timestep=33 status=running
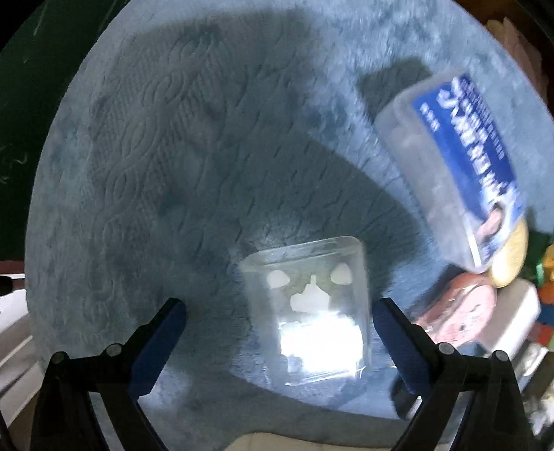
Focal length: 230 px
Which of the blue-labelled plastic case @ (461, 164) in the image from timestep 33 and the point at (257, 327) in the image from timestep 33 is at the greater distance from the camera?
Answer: the point at (257, 327) in the image from timestep 33
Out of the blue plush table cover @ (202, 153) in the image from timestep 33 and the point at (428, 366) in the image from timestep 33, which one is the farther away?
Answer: the blue plush table cover @ (202, 153) in the image from timestep 33
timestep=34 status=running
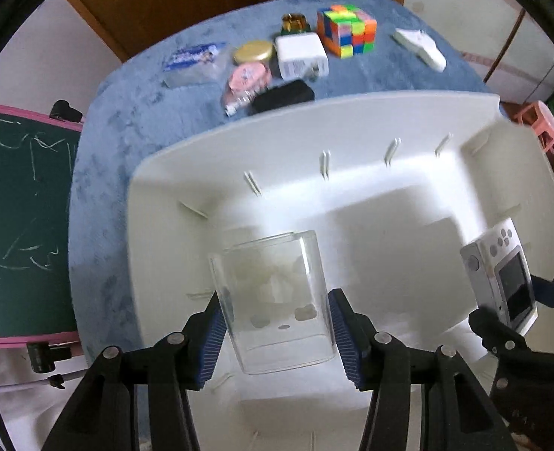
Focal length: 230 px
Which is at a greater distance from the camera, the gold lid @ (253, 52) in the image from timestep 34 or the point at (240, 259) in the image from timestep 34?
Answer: the gold lid @ (253, 52) in the image from timestep 34
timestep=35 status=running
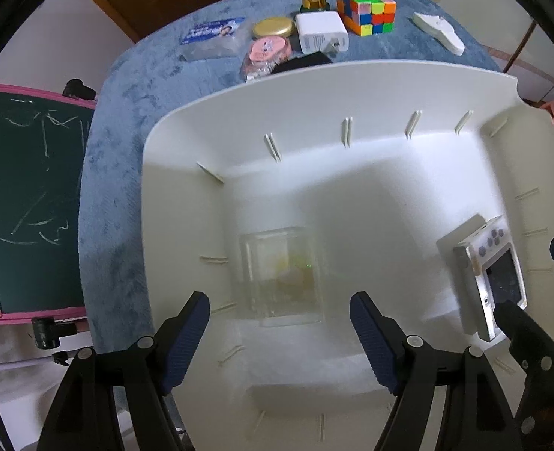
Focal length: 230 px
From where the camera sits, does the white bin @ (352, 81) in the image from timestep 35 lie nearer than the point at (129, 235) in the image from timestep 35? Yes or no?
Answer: yes
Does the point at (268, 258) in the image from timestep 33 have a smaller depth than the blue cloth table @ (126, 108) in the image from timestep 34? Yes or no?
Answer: yes
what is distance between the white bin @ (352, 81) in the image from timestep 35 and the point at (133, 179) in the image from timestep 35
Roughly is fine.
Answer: 9 inches
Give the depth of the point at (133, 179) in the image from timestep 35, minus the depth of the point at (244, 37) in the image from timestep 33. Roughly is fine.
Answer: 5 inches
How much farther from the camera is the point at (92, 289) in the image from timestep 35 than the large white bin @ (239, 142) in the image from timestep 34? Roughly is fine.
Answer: 3 inches
